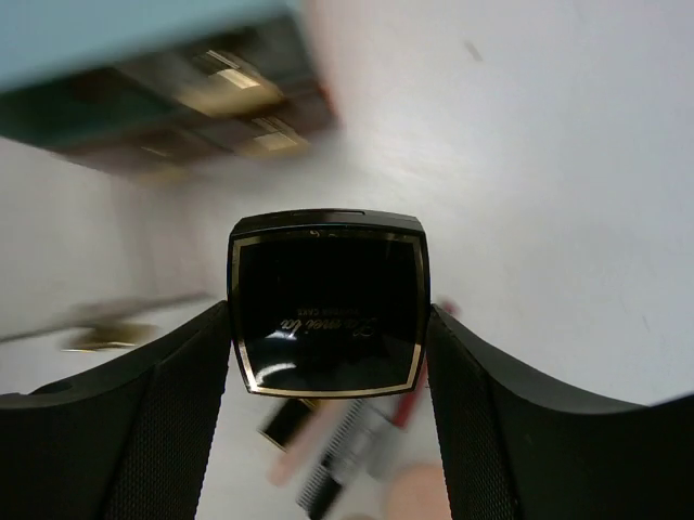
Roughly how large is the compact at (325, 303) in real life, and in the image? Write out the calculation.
Physical size ≈ 6.4 cm
Opposite edges: (229, 303), (428, 303)
Size in pixels = 428 - 229 = 199 px
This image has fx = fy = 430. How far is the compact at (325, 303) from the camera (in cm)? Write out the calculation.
Distance = focal length × physical size / size in pixels = 430 × 6.4 / 199 = 13.8 cm
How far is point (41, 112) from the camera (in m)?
0.193
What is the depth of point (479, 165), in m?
0.298
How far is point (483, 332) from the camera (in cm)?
29.7
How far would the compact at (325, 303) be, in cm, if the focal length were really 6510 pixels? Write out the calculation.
Distance = focal length × physical size / size in pixels = 6510 × 6.4 / 199 = 209.4 cm
